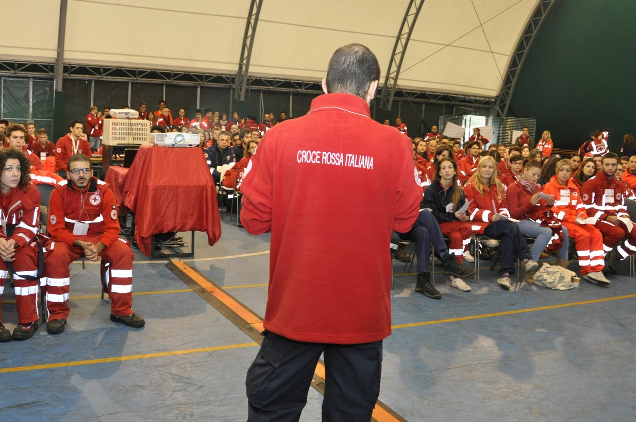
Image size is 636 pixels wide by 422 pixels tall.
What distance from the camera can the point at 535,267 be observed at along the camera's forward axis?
6871 millimetres

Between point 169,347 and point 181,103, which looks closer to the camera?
point 169,347

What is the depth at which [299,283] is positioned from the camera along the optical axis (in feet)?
6.63

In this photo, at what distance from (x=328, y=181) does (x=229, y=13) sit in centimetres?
1715

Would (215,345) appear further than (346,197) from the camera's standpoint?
Yes

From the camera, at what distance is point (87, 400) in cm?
342

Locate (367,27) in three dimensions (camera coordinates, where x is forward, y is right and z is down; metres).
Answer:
(19.48, 1.65, -6.13)

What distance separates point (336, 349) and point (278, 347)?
21 cm

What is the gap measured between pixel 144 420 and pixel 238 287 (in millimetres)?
2880

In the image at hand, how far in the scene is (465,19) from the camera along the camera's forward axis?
20.7m

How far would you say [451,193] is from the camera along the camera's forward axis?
22.1ft

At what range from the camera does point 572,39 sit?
835 inches

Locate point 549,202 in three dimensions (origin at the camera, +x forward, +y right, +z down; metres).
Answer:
(6.97, 2.74, -0.10)

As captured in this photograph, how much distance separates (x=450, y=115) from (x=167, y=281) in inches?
778

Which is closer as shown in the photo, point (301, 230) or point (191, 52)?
point (301, 230)

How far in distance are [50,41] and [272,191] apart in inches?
672

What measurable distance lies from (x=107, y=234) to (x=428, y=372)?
290cm

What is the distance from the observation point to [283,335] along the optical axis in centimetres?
202

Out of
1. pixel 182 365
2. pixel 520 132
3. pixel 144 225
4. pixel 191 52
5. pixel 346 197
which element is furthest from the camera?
pixel 520 132

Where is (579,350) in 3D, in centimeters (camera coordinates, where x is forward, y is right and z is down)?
(469, 208, 112)

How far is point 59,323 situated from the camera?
4.56 metres

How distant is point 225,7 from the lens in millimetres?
17641

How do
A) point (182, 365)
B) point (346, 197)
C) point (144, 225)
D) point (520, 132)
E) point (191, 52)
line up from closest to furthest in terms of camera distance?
1. point (346, 197)
2. point (182, 365)
3. point (144, 225)
4. point (191, 52)
5. point (520, 132)
